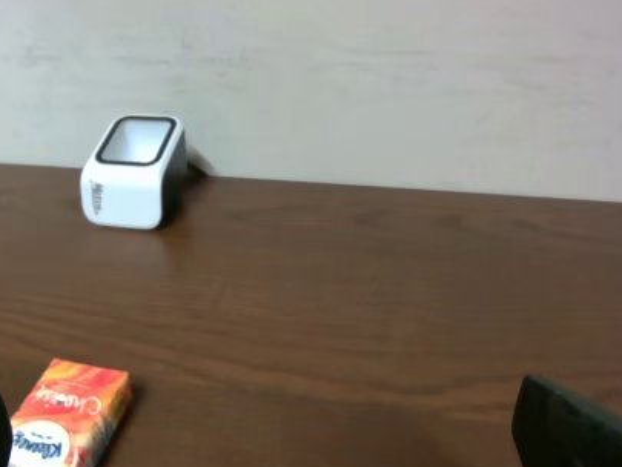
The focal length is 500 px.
Q: Of the surface at x=370, y=308 and the surface at x=409, y=370, is the latter farther from the camera? True or false?
A: False
Q: Checking: how far is the surface at x=380, y=424 from my camera right now? No need to be exact.
A: Roughly 304 millimetres
Q: In this picture, how far from the camera is the surface at x=274, y=86? No need to be exact.
A: Roughly 574 millimetres
Q: Need depth of the surface at x=401, y=443 from the camera. No need to be exact.
A: Roughly 294 millimetres
